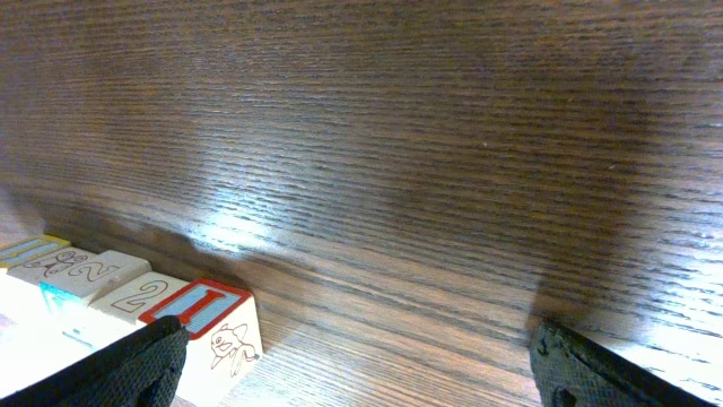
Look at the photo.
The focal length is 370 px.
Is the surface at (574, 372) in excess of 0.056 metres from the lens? Yes.
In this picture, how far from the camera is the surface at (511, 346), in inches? 4.1 inches.
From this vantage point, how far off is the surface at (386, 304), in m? 0.117 metres.
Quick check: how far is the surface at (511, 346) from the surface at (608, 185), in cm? 5.1 centimetres.
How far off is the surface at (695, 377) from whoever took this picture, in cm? 8.5 centimetres.
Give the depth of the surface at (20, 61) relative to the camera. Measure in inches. 6.4 inches.
